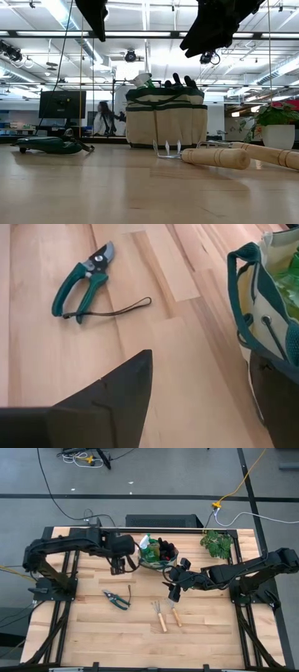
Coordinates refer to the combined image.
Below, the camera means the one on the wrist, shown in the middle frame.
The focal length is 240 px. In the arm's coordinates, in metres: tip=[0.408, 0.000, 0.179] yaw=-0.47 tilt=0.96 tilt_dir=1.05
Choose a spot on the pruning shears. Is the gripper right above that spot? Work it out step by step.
Pruning shears: at (97, 281)
Going straight down, the gripper lands at: (178, 429)
Gap right in the picture ≈ -0.125 m
Gap up in the picture ≈ 0.202 m
Picture right, in the arm's axes = (cos(yaw), sin(yaw)) = (cos(-0.47), sin(-0.47)) = (0.892, -0.453)
Picture up, in the arm's axes = (-sin(yaw), cos(yaw)) = (0.453, 0.892)
Move = gap right * picture right + gap up * picture up = -0.125 * (0.892, -0.453) + 0.202 * (0.453, 0.892) = (-0.020, 0.237) m
Target = tip + move = (0.408, 0.000) + (-0.020, 0.237) = (0.388, 0.237) m
Distance to move = sqrt((-0.020)^2 + 0.237^2) = 0.238 m
Lined up (within 0.02 m)? 0.238 >= 0.02, so no
